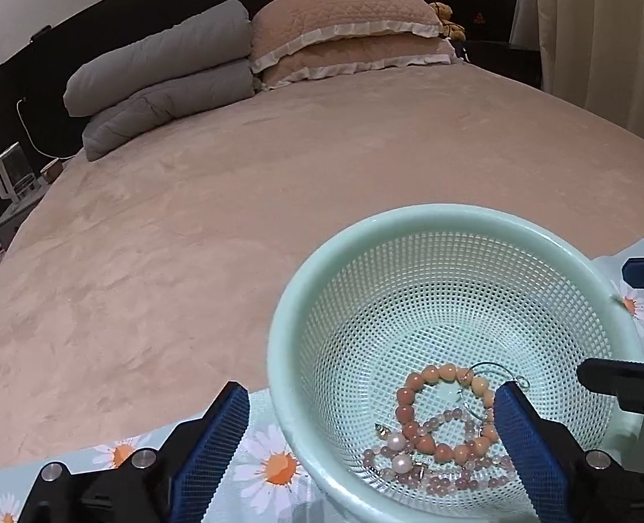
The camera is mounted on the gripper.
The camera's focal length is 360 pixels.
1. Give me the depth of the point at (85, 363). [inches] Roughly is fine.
12 in.
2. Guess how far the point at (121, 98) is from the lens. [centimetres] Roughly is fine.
91 cm.
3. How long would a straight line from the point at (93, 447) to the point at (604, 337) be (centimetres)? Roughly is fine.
38 cm.
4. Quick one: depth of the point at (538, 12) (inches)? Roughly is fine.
41 in.
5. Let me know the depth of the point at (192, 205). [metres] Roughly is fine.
0.49 m.
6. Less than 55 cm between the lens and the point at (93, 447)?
Yep.
